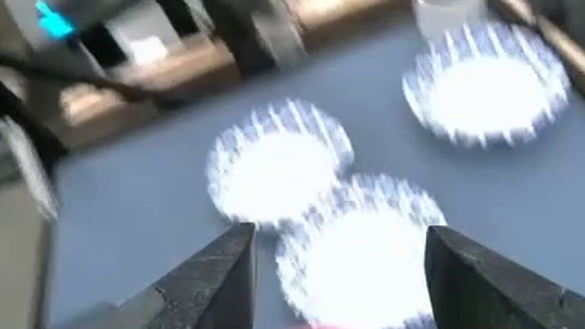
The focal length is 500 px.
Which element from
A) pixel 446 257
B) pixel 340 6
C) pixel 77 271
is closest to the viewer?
pixel 446 257

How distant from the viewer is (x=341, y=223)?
0.587 meters

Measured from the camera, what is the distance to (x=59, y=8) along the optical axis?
102.9cm

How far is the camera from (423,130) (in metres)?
0.667

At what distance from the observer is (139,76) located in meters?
0.907

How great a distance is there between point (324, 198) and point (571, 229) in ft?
0.878

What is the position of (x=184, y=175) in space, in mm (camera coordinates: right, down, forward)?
(-163, 16, 748)

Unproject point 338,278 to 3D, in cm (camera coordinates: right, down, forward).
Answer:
(5.3, 12.9, 56.1)

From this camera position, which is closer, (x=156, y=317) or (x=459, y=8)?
(x=156, y=317)

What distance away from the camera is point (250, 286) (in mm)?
96

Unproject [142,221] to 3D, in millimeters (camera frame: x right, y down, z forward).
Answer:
(-215, 82, 712)

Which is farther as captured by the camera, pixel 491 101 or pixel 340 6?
pixel 340 6

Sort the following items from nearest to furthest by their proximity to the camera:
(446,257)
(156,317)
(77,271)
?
(156,317) → (446,257) → (77,271)

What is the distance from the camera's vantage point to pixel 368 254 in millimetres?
571

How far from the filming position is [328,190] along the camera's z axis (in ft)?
1.954

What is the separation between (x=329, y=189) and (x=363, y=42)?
1.118 feet

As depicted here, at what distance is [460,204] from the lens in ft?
1.893

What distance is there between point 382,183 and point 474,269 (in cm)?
50.9

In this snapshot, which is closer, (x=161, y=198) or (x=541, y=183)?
(x=541, y=183)

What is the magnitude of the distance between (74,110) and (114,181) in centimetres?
18.2

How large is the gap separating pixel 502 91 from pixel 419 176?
0.171 meters

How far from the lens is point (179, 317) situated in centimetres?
6.4

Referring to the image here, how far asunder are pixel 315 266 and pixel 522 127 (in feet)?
1.002
